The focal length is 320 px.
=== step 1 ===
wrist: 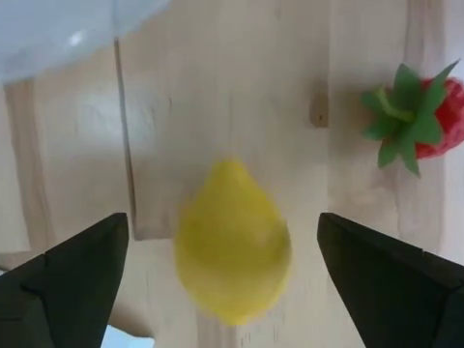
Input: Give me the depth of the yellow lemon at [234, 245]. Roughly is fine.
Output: 10 cm
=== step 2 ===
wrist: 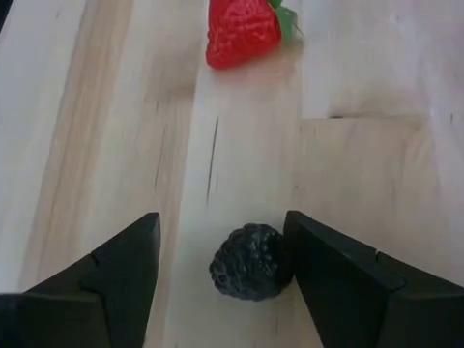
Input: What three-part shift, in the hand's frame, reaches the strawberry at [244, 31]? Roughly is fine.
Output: right: 1 cm, up: 6 cm and forward: 4 cm
